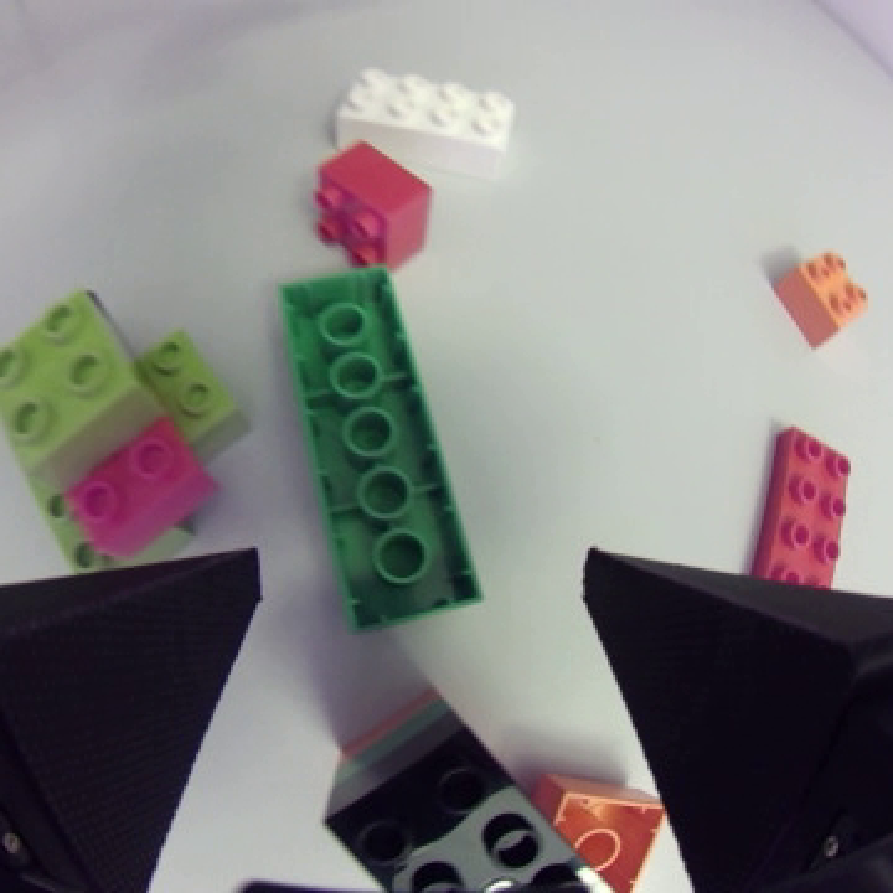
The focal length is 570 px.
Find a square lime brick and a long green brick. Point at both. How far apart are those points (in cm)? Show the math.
Square lime brick: pixel (184, 383), depth ≈ 14.2 cm
Long green brick: pixel (398, 546), depth ≈ 13.4 cm
Offset across the image ≈ 7.1 cm
Depth offset = 14.2 − 13.4 = 0.8 cm
Straight-line distance = √(offset across the image² + depth offset²) = √(7.1² + 0.8²) = 7.1 cm
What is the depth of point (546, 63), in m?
0.239
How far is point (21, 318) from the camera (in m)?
0.163
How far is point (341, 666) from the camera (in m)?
0.138
